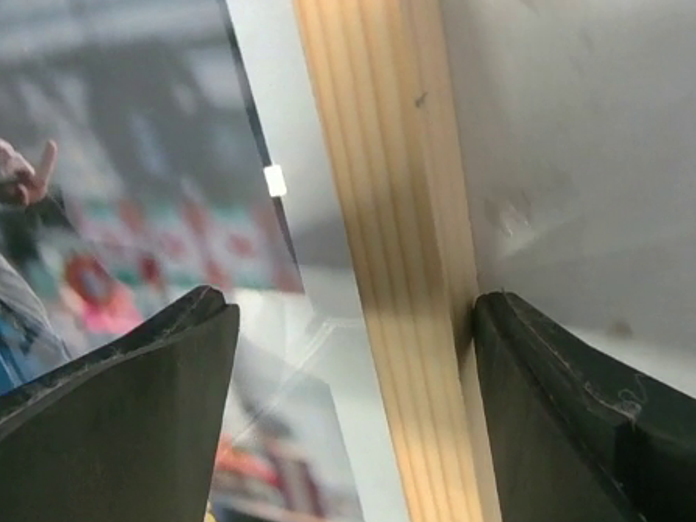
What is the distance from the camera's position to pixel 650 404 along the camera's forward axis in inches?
3.27

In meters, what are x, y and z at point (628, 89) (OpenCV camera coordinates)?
(0.050, -0.031, 0.118)

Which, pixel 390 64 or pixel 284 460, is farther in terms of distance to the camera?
pixel 284 460

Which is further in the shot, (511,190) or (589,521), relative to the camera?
(511,190)

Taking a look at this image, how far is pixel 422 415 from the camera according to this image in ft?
0.52

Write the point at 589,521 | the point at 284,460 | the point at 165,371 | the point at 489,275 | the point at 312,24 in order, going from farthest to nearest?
the point at 284,460
the point at 489,275
the point at 312,24
the point at 165,371
the point at 589,521

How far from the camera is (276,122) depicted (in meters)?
0.16

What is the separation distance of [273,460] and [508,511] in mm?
117

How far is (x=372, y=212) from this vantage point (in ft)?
0.46

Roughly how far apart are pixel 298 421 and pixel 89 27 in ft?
0.41

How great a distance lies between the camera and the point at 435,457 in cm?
16.3

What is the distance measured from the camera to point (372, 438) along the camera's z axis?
0.20 meters

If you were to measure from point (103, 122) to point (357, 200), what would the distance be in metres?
0.09

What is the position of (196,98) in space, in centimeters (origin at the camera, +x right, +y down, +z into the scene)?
(-3.7, -4.0, 16.6)

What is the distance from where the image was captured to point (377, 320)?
15.5 cm

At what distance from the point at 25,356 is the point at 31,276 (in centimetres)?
4.4

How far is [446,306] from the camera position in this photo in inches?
5.59

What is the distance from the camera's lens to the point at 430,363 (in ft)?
0.50

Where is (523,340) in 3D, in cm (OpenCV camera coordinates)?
(2.9, 1.3, 11.1)

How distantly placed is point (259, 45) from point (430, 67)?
45 millimetres

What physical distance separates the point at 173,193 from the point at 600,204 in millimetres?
112

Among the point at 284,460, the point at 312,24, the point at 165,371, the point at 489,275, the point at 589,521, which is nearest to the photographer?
the point at 589,521
